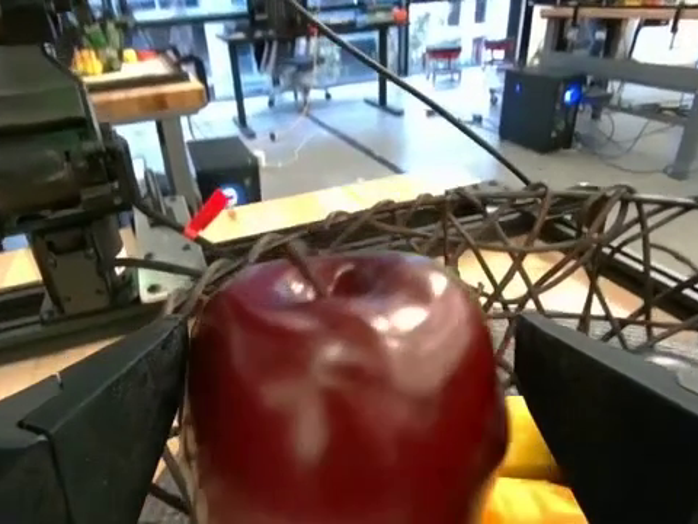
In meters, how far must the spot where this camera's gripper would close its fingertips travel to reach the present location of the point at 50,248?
0.26

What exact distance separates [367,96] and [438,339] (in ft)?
15.07

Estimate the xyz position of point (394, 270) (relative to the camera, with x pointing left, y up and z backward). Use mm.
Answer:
(-10, -2, -104)

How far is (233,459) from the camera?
0.09 metres

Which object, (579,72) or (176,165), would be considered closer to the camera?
(176,165)

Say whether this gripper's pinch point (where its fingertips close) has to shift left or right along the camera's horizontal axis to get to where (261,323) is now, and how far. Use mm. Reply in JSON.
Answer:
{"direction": "left", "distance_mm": 20}

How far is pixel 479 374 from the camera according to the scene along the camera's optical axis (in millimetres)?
93

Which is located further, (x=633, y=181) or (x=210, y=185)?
(x=633, y=181)

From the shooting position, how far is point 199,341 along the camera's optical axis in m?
0.10

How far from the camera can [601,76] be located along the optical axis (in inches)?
114.03

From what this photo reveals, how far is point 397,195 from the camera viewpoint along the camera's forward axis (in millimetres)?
502

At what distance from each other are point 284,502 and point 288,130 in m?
3.83

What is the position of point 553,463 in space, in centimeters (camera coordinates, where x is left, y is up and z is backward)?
(-6.7, -6.6, -16.0)

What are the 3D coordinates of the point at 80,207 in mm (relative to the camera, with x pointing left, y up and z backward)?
(165, 33, -279)

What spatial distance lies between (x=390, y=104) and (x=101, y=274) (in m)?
4.20

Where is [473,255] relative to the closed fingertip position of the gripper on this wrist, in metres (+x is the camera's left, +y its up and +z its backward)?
(-0.097, 0.023, -0.283)

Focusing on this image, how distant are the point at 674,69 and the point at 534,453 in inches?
121.70

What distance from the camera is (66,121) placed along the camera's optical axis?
25.2 cm

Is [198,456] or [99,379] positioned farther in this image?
[198,456]

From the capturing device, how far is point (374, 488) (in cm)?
8.1

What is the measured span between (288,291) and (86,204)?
0.24m

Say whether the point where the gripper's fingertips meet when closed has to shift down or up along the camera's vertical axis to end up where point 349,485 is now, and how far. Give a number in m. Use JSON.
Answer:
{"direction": "down", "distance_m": 0.020}

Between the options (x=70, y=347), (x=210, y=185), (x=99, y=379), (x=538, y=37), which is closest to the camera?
(x=99, y=379)

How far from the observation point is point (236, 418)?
0.09 meters

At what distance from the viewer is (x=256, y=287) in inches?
3.93

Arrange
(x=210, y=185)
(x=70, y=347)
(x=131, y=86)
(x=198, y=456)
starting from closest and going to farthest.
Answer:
(x=198, y=456)
(x=70, y=347)
(x=131, y=86)
(x=210, y=185)

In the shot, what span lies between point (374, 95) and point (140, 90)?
11.181 ft
